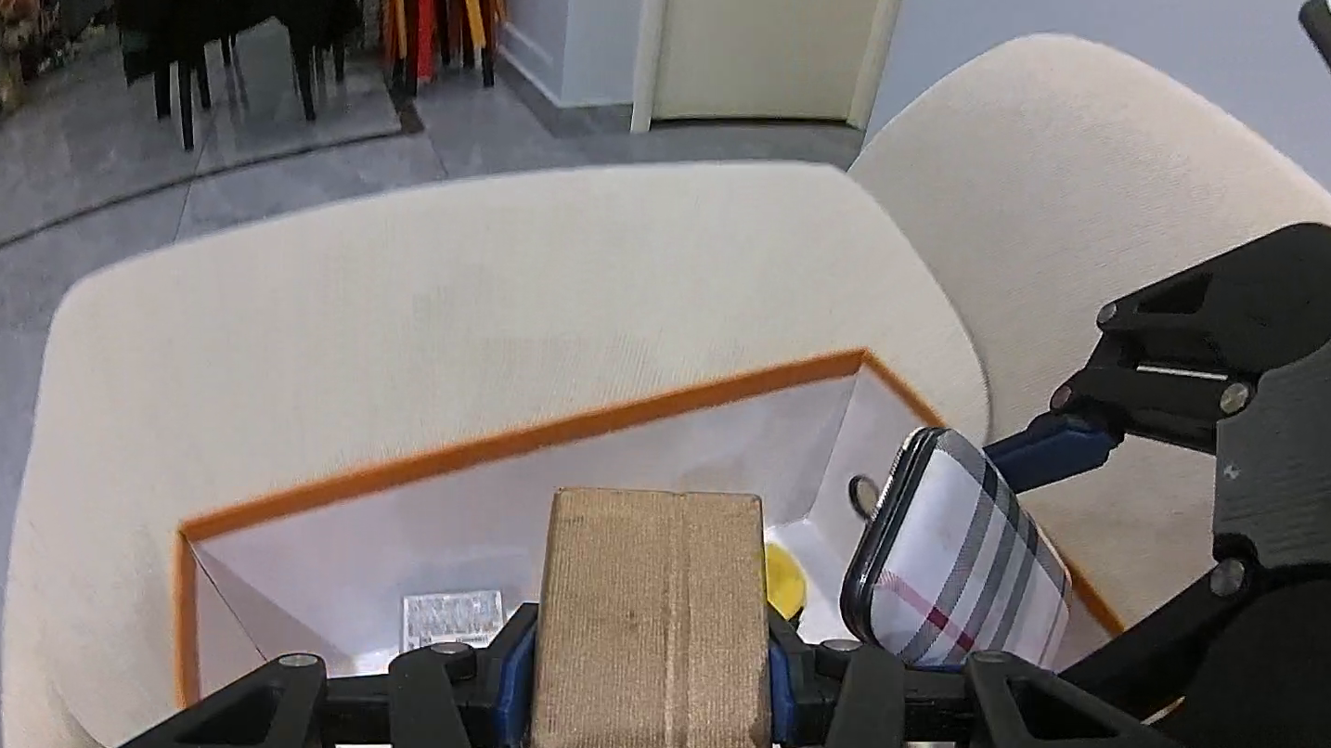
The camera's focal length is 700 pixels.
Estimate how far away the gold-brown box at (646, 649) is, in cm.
12.1
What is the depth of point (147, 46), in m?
1.183
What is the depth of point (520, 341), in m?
0.353
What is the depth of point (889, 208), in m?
0.500
